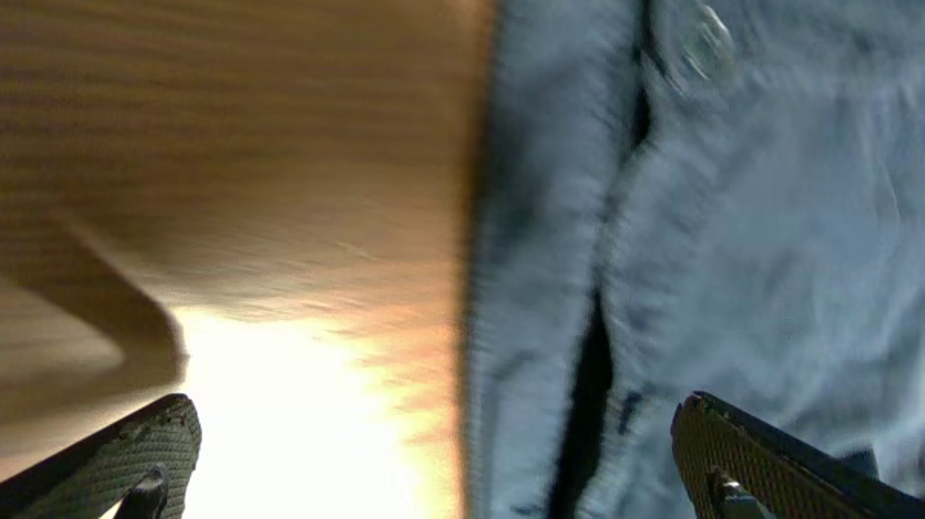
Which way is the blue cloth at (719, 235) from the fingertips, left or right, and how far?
105 millimeters to the right.
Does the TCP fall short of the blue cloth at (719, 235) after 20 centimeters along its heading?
Nope.
